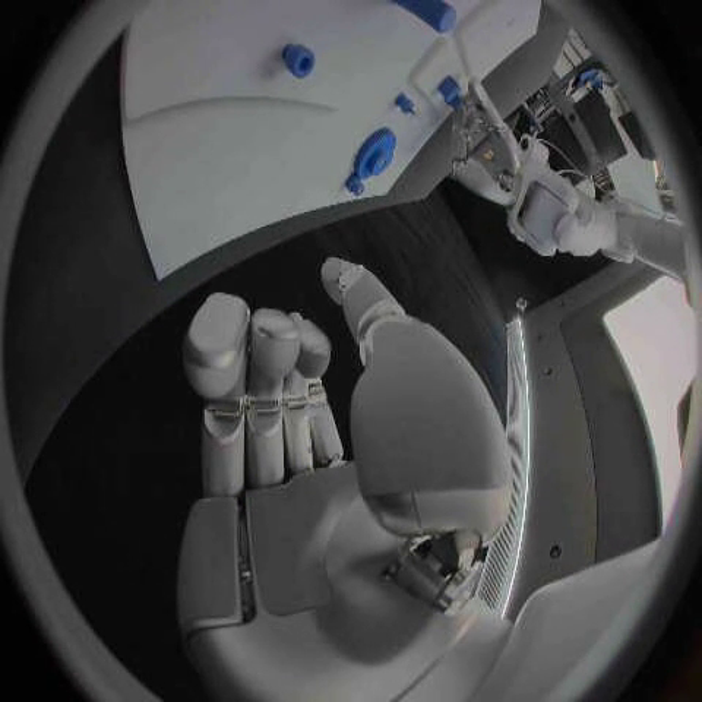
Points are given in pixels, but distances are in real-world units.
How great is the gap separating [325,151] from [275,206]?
0.216ft

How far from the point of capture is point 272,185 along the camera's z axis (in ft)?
0.47

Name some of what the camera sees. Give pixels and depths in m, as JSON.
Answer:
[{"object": "board", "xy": [221, 163], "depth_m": 0.089}]

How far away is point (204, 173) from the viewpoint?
84 millimetres

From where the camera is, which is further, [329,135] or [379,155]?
[379,155]

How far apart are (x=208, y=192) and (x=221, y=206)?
2.0cm

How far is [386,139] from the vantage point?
17.2 centimetres

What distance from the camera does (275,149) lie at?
11.3 centimetres

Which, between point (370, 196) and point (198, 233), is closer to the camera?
point (198, 233)

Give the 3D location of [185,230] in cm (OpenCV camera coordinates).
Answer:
(-11.9, -7.1, 10.4)

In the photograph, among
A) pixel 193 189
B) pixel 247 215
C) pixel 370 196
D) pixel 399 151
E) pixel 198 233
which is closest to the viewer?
pixel 193 189

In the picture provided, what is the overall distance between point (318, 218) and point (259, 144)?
179mm

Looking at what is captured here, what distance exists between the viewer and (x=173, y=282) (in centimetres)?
13.9

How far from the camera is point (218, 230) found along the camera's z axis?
5.29 inches

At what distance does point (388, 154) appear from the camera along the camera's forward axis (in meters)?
0.19

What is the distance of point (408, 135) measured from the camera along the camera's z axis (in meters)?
0.21

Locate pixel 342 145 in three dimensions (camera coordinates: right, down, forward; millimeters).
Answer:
(-4, -166, 157)

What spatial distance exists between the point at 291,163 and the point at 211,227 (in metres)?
0.08
